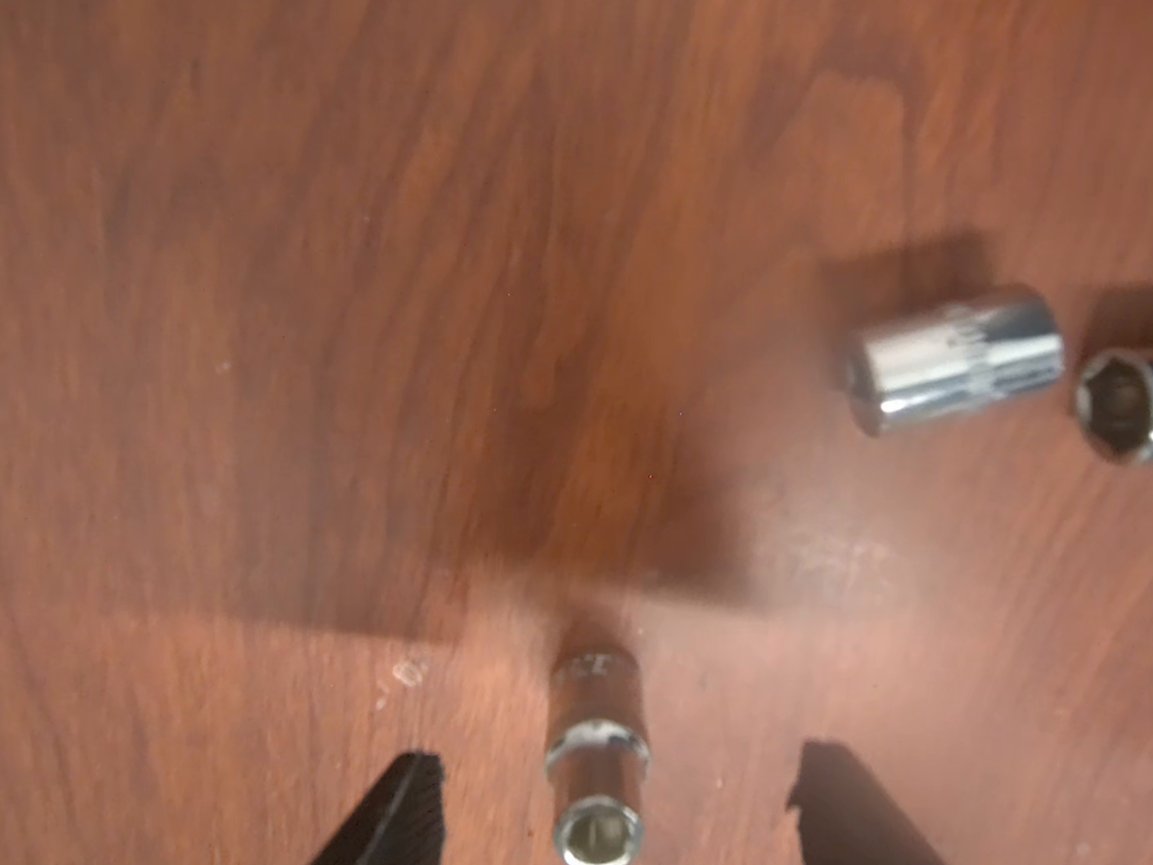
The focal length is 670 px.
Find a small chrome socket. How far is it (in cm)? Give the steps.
Location: (599, 758)
Endpoints: (545, 763), (648, 763)
Size in pixels = 648 - 545 = 103 px
True size ≈ 1.6 cm
Distance = focal length · true size / size in pixels = 670 · 1.6 / 103 = 10.4 cm
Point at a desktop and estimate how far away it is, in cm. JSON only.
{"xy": [207, 192], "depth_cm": 9.3}
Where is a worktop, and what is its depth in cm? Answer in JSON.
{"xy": [575, 449], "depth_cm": 10.7}
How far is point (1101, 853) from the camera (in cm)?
14.2
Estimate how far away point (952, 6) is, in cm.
9.0
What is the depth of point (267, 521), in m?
0.108
